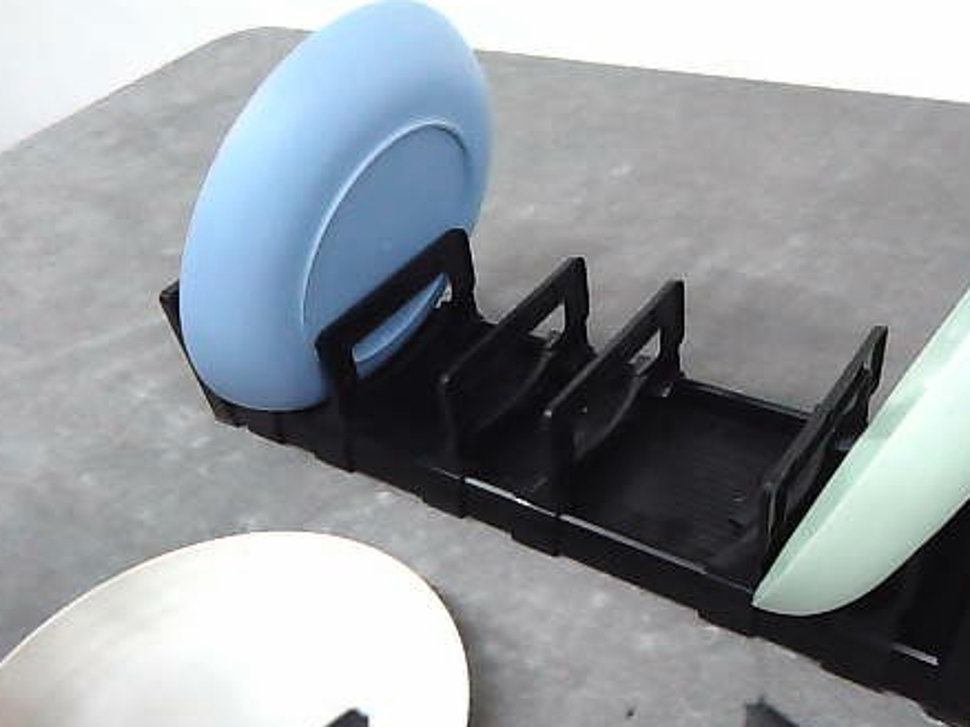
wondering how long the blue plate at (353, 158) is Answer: It's 17.4 centimeters long.
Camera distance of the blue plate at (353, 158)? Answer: Close to 39.2 centimeters.
